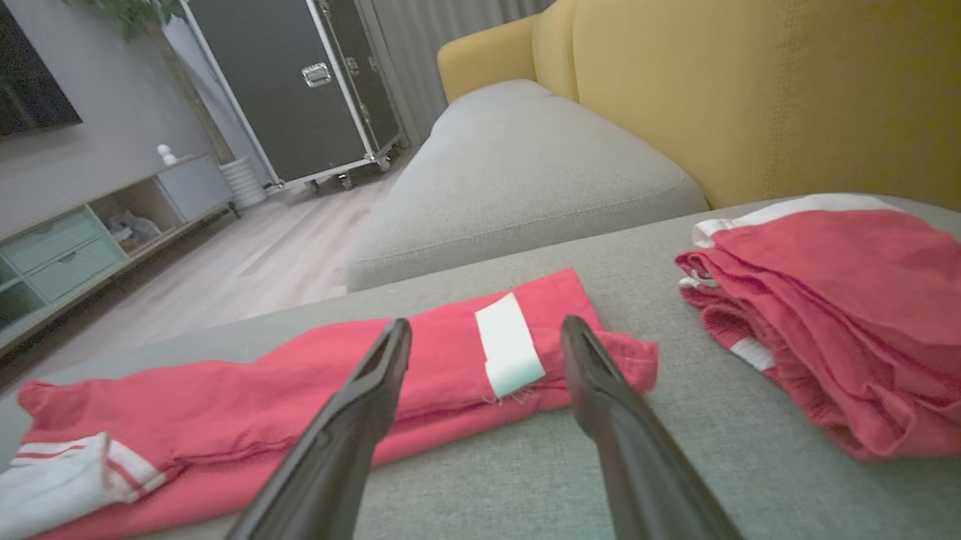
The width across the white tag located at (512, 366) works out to 1.0 inches.
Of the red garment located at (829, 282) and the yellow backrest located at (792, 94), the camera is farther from the yellow backrest.
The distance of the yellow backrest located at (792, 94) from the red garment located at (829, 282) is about 14.9 inches.
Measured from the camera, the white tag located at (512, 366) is 6.8 inches away.
